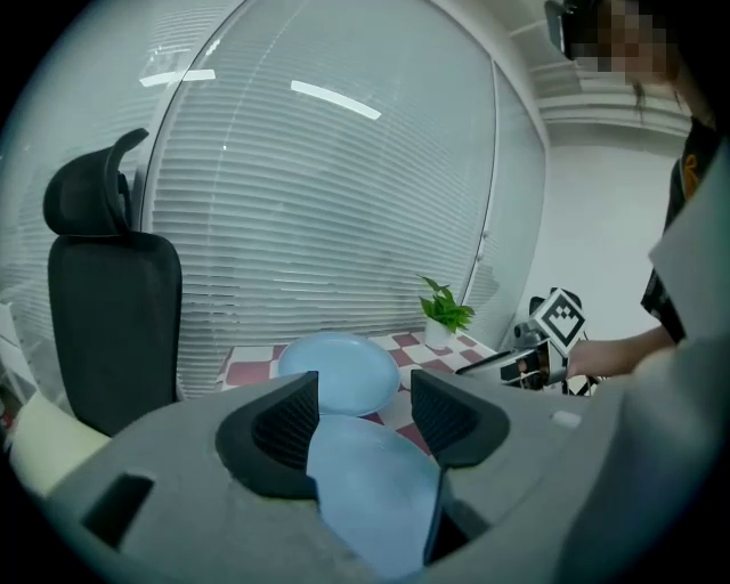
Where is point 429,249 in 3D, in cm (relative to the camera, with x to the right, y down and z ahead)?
(22.1, -14.0, 56.5)

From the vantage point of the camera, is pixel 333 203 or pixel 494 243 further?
pixel 494 243

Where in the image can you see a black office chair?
[110, 308]

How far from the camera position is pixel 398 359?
0.441 m

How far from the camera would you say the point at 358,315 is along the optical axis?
0.522 meters

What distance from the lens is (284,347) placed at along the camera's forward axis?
39.8cm

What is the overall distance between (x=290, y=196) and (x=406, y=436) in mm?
518

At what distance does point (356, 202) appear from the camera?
15.99 inches

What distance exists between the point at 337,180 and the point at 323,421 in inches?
18.47

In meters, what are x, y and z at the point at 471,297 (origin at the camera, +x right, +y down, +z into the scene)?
(0.537, 0.038, 0.790)

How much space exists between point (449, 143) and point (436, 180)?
170mm

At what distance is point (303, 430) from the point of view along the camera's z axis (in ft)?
0.227

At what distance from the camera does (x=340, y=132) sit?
0.325 m

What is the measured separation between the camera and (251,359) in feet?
1.068

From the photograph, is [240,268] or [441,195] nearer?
[240,268]

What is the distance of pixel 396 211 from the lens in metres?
0.463

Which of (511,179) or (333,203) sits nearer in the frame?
(333,203)

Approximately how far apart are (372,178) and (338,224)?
0.153m
